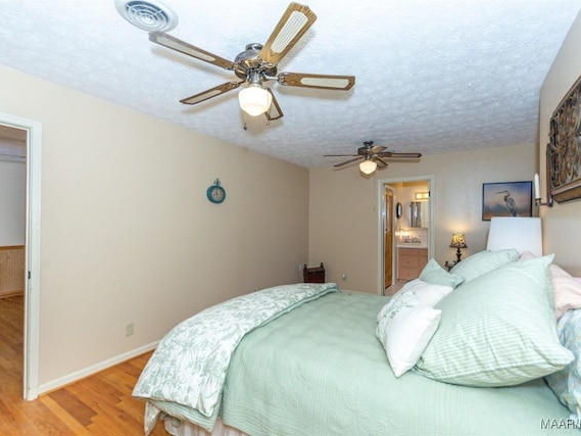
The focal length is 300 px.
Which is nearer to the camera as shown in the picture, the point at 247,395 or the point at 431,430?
the point at 431,430

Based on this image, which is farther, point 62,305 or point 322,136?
point 322,136

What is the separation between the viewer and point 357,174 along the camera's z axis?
538 cm

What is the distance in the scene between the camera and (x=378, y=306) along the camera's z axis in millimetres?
2304

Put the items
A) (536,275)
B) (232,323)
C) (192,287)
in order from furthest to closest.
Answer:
(192,287) → (232,323) → (536,275)

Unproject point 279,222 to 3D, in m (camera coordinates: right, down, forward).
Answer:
(-0.20, 0.07, 5.04)

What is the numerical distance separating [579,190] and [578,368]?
2.70ft

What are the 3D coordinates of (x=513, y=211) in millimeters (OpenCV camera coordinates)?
(3068, -85, 4245)

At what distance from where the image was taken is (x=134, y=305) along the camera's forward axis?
9.62ft

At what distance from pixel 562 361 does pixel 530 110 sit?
2873 mm

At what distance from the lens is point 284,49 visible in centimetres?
146

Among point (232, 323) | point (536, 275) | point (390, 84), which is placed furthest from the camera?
point (390, 84)

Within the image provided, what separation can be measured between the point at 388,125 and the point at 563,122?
1.77 m

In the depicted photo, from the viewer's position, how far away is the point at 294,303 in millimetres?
2200

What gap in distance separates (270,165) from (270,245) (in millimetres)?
1292

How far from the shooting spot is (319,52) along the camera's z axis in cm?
192

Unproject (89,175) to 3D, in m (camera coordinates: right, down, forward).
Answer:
(-1.79, -0.38, 2.58)

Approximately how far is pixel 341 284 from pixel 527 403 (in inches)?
177

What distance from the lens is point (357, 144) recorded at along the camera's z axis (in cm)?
408

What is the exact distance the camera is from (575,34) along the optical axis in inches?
63.9

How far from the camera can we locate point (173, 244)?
10.8ft

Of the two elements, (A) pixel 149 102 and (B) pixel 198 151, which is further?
(B) pixel 198 151

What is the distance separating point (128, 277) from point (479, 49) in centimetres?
337
